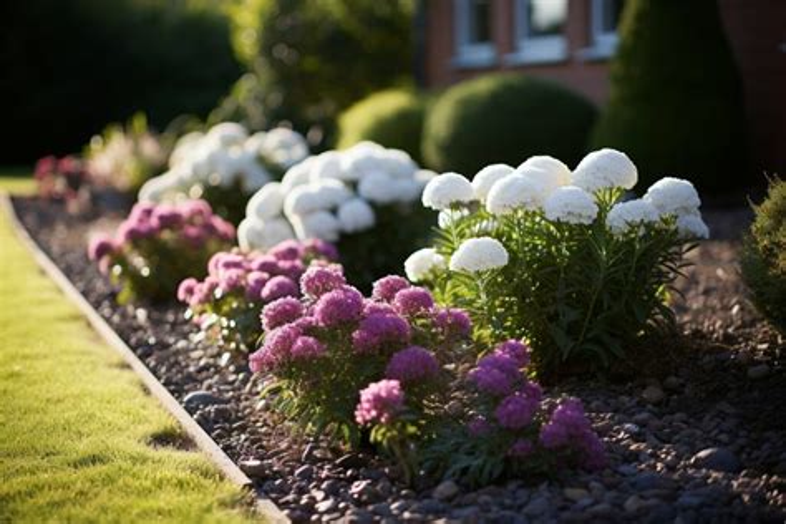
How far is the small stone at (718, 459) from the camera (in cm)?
428.1
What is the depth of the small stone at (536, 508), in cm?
381.8
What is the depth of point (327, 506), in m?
4.020
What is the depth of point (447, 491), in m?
3.984
